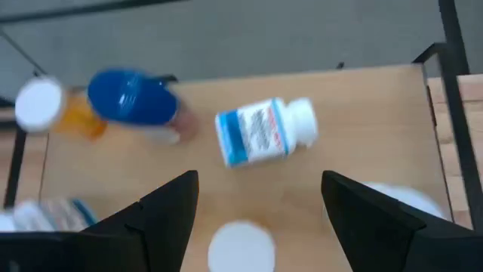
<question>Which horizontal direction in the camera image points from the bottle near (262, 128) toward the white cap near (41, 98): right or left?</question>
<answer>left</answer>
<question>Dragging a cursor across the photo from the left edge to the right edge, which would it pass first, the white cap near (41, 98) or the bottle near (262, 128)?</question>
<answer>the white cap</answer>
